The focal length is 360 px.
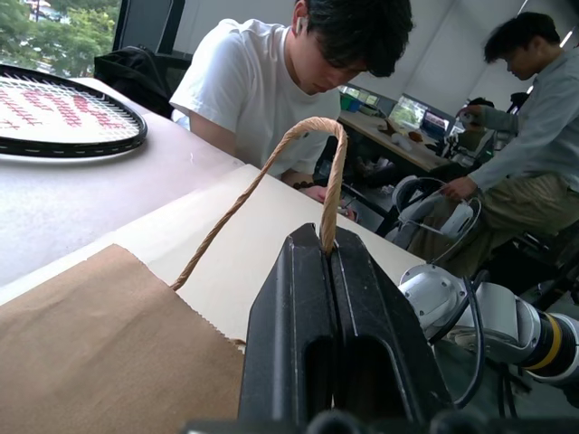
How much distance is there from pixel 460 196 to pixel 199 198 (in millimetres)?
1040

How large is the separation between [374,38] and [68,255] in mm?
519

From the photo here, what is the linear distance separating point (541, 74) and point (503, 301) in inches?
49.79

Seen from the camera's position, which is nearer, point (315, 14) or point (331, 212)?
point (331, 212)

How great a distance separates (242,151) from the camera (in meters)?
0.801

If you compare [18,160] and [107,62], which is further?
[107,62]

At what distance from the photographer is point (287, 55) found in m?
0.727

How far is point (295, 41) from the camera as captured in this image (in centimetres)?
68.8

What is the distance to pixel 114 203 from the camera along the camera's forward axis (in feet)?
1.313

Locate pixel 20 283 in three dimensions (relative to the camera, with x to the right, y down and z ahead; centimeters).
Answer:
(-20.1, 4.8, 26.2)

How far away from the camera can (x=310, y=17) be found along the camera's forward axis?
22.94 inches

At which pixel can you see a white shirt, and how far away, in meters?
(249, 85), 0.741 meters

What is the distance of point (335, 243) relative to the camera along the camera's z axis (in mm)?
81

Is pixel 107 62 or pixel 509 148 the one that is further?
pixel 509 148

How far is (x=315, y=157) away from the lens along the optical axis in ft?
3.140

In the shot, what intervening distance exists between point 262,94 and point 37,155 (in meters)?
0.463

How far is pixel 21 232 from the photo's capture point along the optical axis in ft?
1.013

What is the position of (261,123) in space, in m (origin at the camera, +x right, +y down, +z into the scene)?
(-0.063, -0.211, 0.793)
